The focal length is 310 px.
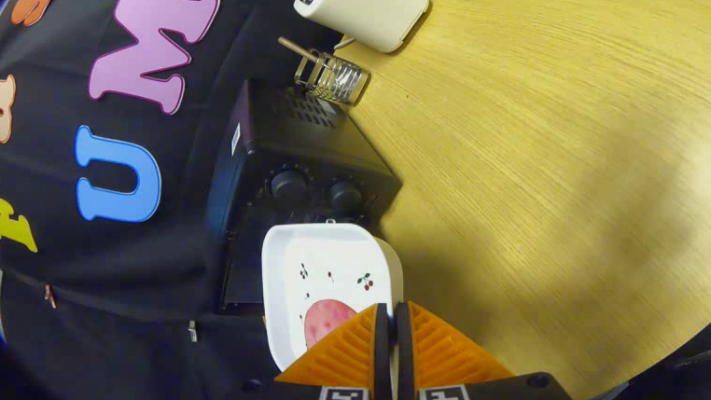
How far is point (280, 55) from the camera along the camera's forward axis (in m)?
0.718

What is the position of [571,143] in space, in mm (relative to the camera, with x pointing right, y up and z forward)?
(172, 51, 197)

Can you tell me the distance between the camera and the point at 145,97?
2.068ft

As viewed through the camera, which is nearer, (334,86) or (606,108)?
(606,108)

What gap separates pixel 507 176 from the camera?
25.1 centimetres

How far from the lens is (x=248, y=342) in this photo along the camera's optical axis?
0.813 metres

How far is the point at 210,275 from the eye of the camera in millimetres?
369

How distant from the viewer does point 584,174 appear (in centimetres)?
18.6

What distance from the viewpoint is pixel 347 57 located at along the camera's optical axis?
57.5 centimetres

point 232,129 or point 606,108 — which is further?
point 232,129

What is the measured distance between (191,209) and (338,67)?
0.699 meters

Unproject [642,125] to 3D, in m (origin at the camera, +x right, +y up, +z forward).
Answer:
(0.207, 0.060, 0.142)

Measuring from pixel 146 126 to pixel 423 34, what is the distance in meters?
0.745

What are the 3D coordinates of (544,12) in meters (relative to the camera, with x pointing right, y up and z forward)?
(0.187, 0.222, 0.211)

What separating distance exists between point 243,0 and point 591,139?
2.685 feet

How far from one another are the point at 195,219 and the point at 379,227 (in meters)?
0.747

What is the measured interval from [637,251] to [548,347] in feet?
0.379

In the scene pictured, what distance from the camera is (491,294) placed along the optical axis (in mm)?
248

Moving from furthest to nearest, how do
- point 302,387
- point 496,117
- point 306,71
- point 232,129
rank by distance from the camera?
point 306,71 → point 232,129 → point 496,117 → point 302,387

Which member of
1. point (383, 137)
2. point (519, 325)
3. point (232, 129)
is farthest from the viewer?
point (383, 137)

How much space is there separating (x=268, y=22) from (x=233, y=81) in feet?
0.658

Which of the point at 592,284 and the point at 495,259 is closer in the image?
the point at 592,284

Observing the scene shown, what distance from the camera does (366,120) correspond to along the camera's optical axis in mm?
474
